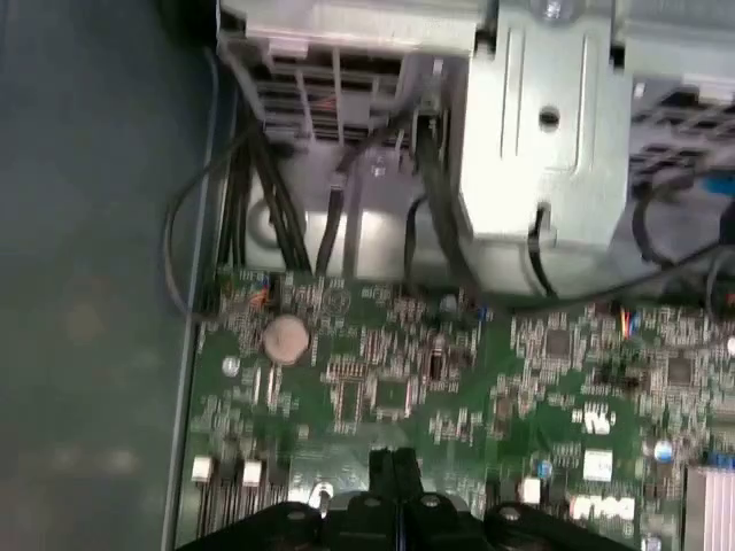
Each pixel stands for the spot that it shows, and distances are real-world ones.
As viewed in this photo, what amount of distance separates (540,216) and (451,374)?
0.099 metres

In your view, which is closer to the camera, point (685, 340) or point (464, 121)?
point (464, 121)

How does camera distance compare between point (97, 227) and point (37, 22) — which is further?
point (97, 227)

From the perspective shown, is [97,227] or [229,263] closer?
[97,227]

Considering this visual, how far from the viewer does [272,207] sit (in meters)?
0.215

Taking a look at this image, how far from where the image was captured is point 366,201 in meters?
0.223

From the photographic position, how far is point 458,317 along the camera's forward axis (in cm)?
20.6

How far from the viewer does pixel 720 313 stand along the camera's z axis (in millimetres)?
205

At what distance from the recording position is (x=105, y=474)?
138 millimetres

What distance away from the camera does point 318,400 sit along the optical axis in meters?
0.203

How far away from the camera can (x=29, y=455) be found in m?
0.103

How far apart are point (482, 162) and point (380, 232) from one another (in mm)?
98

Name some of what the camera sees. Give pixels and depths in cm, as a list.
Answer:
- green motherboard (379, 379): 20.4 cm

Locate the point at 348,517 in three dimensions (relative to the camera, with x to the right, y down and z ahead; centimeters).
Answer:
(-0.4, 5.1, 9.7)

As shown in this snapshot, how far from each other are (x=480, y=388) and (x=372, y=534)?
4.98 inches

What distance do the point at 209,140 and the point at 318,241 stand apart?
0.066 m

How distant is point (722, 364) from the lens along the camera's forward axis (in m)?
0.209

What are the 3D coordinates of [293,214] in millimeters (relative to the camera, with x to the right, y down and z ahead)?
(-34, -31, 216)
